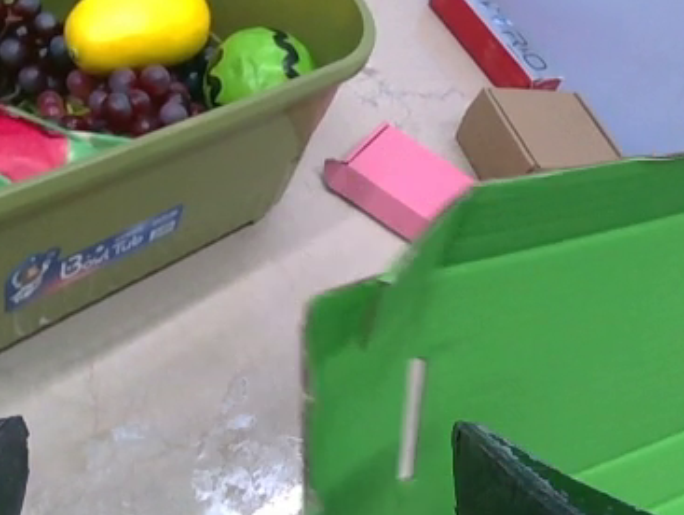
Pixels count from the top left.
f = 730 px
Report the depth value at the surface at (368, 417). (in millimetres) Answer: Approximately 156 mm.
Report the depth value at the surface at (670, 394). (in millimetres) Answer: Approximately 211 mm.
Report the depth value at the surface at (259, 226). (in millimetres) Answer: Approximately 571 mm.
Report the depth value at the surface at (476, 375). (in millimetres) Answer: Approximately 169 mm.
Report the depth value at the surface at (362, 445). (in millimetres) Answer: Approximately 159 mm.
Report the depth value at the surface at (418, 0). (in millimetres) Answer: Approximately 884 mm.
